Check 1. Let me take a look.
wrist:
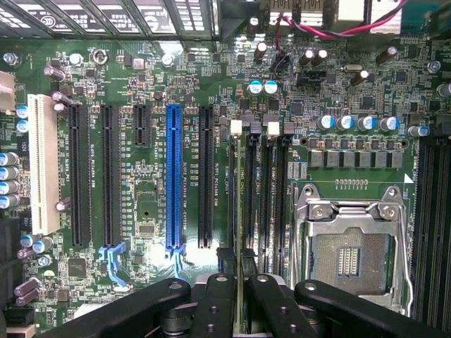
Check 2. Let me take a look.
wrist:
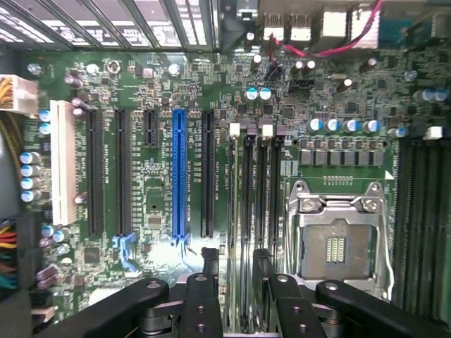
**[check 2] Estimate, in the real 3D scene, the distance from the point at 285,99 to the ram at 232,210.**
3.6 in

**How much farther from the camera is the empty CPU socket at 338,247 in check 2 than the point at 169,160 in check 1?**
1.3 in

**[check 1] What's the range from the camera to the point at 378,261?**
7.3 in

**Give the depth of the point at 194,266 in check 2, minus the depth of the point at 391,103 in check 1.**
1.1 in

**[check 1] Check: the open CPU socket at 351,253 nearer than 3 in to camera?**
no

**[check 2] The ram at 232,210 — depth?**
8.1 in

